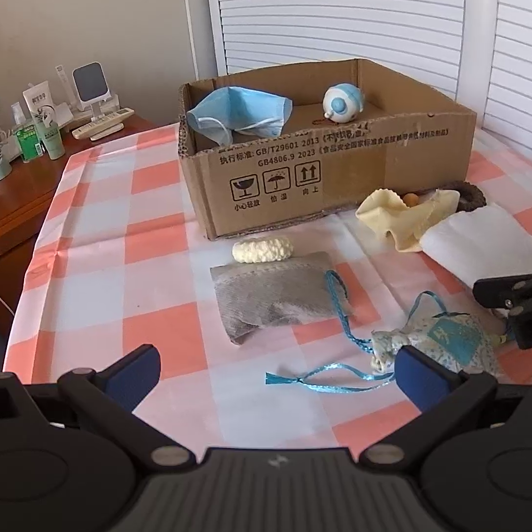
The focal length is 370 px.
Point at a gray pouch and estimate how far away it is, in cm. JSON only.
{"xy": [285, 292], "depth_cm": 22.1}
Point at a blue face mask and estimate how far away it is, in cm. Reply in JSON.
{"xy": [245, 110], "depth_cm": 38.5}
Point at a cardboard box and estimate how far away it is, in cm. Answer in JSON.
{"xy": [410, 137], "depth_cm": 27.1}
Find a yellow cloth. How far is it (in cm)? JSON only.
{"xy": [383, 212], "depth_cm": 25.0}
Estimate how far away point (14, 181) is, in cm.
56.5
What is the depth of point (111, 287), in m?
0.264
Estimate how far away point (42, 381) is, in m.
0.199
